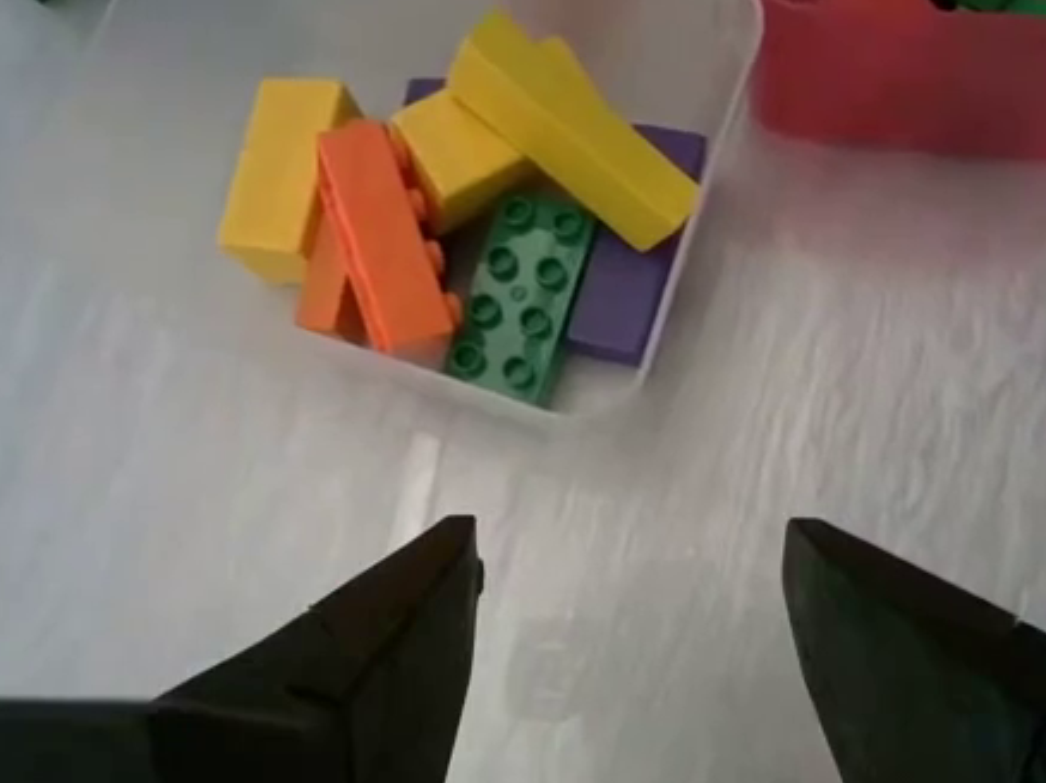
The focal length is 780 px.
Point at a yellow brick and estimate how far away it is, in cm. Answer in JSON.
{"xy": [305, 106], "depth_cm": 24.8}
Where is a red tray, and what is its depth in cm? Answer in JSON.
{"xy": [884, 73], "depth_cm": 20.5}
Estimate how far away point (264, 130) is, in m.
0.25
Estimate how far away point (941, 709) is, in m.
0.07
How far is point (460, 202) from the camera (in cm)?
22.7
